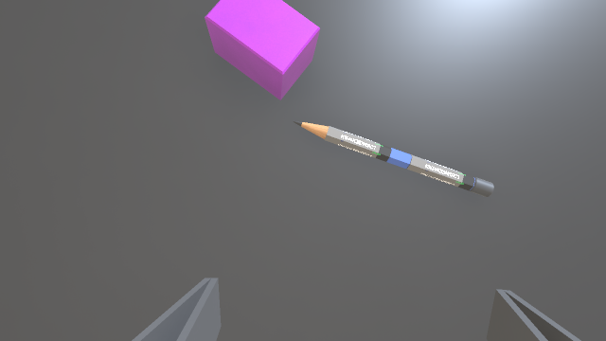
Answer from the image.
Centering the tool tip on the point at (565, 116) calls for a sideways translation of 16.0 centimetres right.
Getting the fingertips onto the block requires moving 4.0 centimetres left, 6.8 centimetres up and 13.2 centimetres forward.
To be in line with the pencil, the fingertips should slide 4.1 centimetres right.
